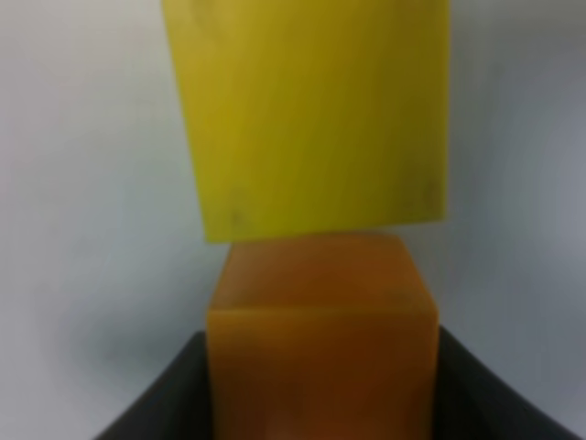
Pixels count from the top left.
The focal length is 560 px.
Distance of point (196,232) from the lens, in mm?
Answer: 131
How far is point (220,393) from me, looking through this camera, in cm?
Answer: 11.1
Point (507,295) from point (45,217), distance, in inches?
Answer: 4.4
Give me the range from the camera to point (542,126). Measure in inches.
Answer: 4.9
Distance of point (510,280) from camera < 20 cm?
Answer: yes
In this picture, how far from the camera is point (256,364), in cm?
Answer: 10.8
